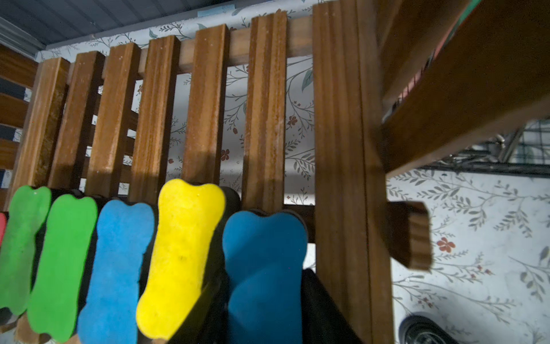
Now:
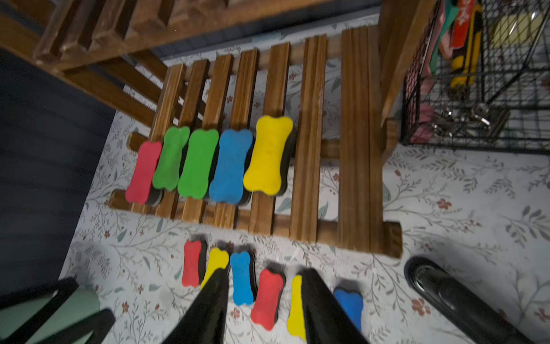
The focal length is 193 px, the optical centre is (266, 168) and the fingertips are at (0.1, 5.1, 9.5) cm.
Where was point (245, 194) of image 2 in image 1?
[142, 341]
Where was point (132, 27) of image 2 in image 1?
out of view
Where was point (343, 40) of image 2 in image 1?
[314, 22]
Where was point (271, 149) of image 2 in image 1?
[186, 253]
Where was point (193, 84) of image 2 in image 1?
[75, 96]
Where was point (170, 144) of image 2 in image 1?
[19, 221]
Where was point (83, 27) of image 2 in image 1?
out of view
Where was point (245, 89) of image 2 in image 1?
[155, 110]
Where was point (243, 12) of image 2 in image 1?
out of view
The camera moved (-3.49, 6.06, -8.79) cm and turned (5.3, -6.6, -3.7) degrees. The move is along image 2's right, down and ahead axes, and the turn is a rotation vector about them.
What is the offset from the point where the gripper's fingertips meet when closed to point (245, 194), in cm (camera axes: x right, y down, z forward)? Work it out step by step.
In image 1: (142, 341)
Lens distortion: small
Corrected for the turn = (142, 341) rotated by (-5.3, 6.6, 3.7) degrees = (151, 354)
Disparity in y = 354 - 194 = 160 px
Pixels from centre = 354 - 168 = 186 px
Depth = (focal length · move down - pixels from centre · move ahead) / disparity = (193 · 6.06 - 186 · (-8.79)) / 160 = (1169.58 - (-1634.94)) / 160 = 2804.52 / 160 = 17.5 cm
Right of the camera ≈ -1.9 cm
Down from the camera ≈ 2.2 cm
From the fingertips = (right, down, depth) - fingertips = (-1.9, 2.2, 17.5) - (0.1, 5.1, 9.5) = (-2.0, -2.9, 8.0) cm
If I closed now, would that point be between the fingertips? no
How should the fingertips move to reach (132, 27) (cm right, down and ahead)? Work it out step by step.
In image 1: out of view, so can't triangulate
Estimated depth ≈ 13.0 cm
Right of the camera ≈ -9.0 cm
Down from the camera ≈ -8.9 cm
From the fingertips = (right, down, depth) - fingertips = (-9.0, -8.9, 13.0) - (0.1, 5.1, 9.5) = (-9.1, -14.0, 3.5) cm
If I closed now, would that point be between the fingertips? no
